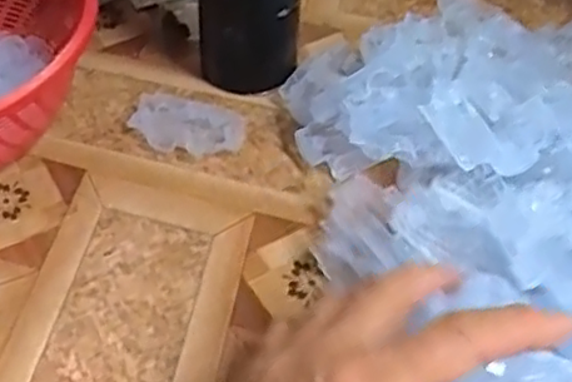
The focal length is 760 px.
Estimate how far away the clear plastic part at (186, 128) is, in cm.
46.5
